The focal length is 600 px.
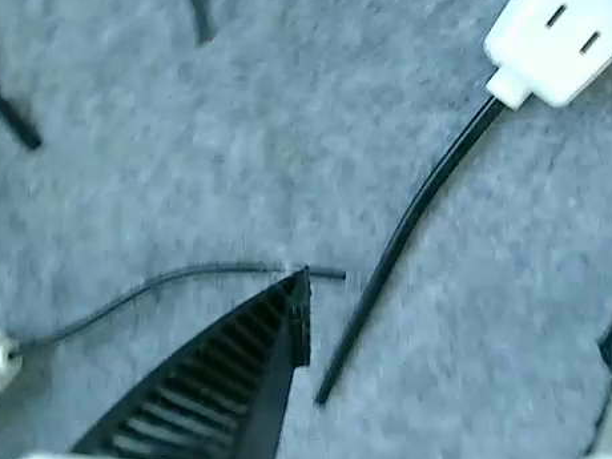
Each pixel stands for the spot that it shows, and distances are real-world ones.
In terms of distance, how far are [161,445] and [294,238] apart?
0.407 feet

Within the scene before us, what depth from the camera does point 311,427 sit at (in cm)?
24.1

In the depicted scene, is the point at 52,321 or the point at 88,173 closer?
the point at 88,173

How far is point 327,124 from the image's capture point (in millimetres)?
188

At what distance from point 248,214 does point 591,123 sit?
113 mm

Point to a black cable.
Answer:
(402, 242)

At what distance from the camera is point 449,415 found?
230 mm

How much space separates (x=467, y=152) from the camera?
0.609ft

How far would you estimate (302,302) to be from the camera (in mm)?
122

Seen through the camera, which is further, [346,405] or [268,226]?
[346,405]

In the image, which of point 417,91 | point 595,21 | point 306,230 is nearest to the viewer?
point 595,21

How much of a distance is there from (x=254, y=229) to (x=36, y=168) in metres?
0.076

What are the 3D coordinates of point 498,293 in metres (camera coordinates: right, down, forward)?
(0.066, 0.022, 0.205)

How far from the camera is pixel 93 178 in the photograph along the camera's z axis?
208 mm

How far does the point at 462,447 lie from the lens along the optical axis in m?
0.236

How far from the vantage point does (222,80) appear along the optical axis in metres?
0.187

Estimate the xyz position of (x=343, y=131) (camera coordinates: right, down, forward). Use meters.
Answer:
(0.012, -0.031, 0.188)

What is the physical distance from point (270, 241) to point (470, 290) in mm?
71
